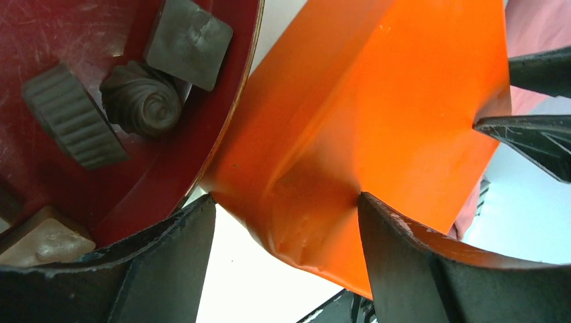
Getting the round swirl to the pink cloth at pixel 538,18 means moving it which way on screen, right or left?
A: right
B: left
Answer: A
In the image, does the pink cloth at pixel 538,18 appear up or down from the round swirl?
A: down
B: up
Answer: B
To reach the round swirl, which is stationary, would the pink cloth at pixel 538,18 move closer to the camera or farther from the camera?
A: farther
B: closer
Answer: B
